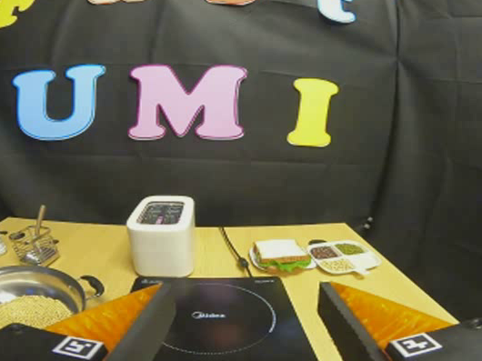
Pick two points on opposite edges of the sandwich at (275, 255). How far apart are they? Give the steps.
Real span ≈ 11.9 cm
Opposite edges: (254, 255), (308, 255)
Apparent span = 308 - 254 = 54 px
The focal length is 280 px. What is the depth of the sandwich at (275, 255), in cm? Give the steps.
Depth = focal length * real span / apparent span = 280 * 11.9 / 54 = 61.7 cm
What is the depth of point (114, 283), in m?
0.526
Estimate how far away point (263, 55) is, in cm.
77.9
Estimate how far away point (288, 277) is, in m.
0.558
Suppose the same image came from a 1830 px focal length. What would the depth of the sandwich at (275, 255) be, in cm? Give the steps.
Depth = focal length * real span / apparent span = 1830 * 11.9 / 54 = 403.3 cm
